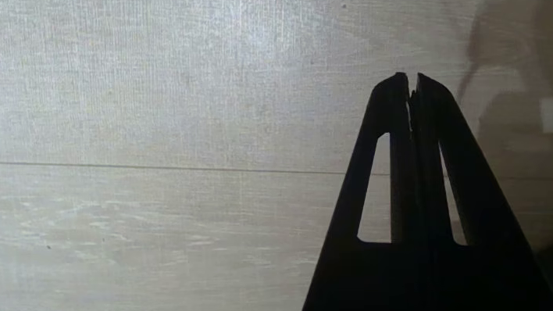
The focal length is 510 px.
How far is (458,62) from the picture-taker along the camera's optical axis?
0.492m

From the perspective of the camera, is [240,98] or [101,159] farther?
[101,159]

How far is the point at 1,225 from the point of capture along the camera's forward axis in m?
0.651

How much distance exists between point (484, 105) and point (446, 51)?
0.070 metres

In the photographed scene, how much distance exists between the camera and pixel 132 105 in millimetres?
571

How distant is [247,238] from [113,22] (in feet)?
0.888

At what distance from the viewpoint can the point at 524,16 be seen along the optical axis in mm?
464

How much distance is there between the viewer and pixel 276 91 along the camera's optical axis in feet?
1.760

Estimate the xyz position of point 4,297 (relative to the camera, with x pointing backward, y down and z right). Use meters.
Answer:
(-0.683, 0.166, -0.316)

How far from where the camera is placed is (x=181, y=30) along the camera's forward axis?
0.535 meters

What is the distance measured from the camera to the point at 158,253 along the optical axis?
625 mm

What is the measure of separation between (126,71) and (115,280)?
0.820ft

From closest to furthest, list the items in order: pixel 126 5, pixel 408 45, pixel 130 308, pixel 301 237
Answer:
pixel 408 45, pixel 126 5, pixel 301 237, pixel 130 308

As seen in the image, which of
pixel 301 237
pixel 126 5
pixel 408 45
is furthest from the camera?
pixel 301 237

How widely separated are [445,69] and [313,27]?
14.1cm

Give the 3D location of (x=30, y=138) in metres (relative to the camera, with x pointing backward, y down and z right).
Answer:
(-0.607, -0.021, -0.262)

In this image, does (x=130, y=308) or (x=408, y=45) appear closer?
(x=408, y=45)

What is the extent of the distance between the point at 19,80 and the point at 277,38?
0.919 feet

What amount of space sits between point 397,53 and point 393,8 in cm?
4.5

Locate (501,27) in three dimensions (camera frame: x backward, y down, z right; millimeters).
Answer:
(-472, -127, 225)

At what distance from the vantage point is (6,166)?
2.047 feet

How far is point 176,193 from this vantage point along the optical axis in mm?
596
